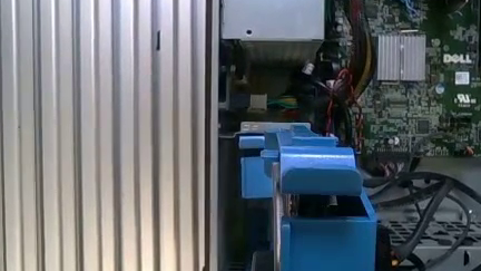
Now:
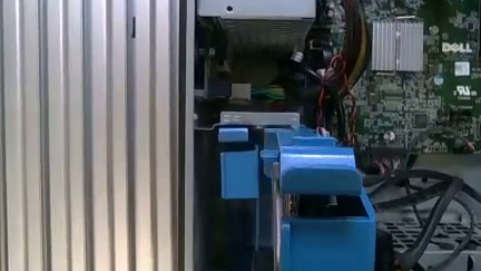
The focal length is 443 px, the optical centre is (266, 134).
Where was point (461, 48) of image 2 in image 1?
[461, 59]
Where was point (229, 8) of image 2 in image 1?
[249, 31]
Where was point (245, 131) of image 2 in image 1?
[262, 138]
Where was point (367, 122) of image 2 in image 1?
[374, 127]
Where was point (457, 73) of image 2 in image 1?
[457, 82]
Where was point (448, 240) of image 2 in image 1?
[447, 236]
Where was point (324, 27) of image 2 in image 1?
[333, 40]
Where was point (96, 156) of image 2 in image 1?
[124, 159]
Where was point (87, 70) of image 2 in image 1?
[116, 80]
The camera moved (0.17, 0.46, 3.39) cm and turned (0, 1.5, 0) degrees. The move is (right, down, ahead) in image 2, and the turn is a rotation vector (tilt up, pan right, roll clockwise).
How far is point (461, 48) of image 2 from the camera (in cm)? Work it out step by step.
Match in image 1: (461, 59)
Lens distortion: small
Corrected for the turn = (461, 59) rotated by (0, -1.5, 0) degrees = (447, 60)
Disparity in x = 447 - 461 = -14 px
Pixels from centre = 447 - 266 = 181 px
Depth = (focal length × move right - pixels from centre × move ahead) / disparity = (443 × 0.17 - 181 × 3.39) / (-14) = (75.31 - 613.59) / (-14) = -538.28 / (-14) = 38.4 cm
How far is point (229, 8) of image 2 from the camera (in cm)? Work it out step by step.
Match in image 1: (249, 31)
Lens distortion: small
Corrected for the turn = (249, 31) rotated by (0, -1.5, 0) degrees = (237, 31)
Disparity in y = 31 - 8 = 23 px
Pixels from centre = 31 - 134 = -103 px
Depth = (focal length × move down - pixels from centre × move ahead) / disparity = (443 × 0.46 - (-103) × 3.39) / 23 = (203.78 - (-349.17)) / 23 = 552.95 / 23 = 24.0 cm
